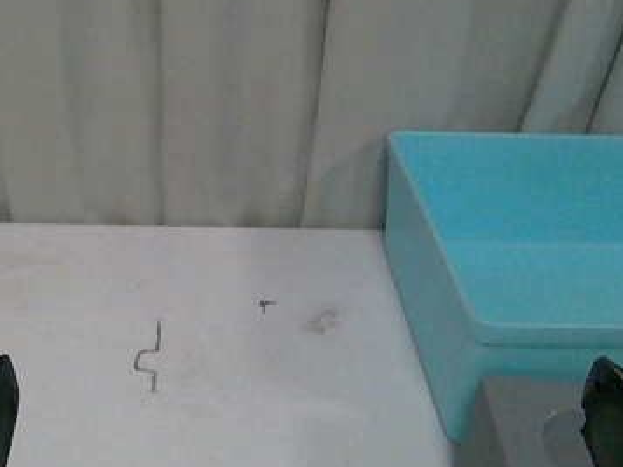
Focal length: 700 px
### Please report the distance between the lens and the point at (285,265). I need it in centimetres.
Approximately 56.6 centimetres

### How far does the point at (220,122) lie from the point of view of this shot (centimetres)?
Approximately 54.4 centimetres

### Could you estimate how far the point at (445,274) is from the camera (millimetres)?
Approximately 415 millimetres

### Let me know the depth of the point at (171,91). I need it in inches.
Approximately 20.5 inches

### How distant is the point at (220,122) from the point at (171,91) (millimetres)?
Approximately 47 millimetres

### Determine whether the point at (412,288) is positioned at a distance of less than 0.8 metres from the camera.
Yes

